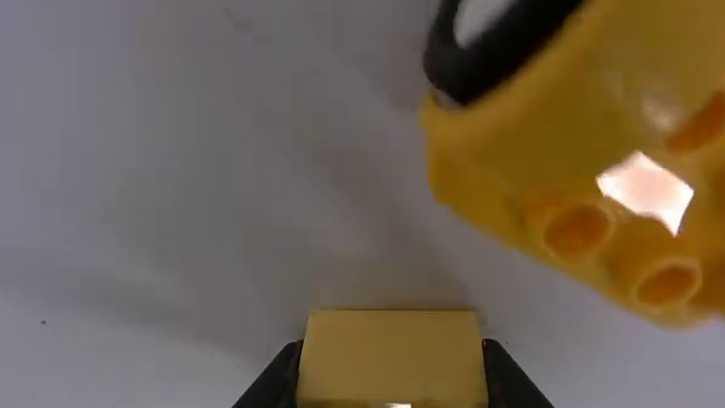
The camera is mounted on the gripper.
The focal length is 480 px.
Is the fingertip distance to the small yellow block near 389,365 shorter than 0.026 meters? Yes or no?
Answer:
Yes.
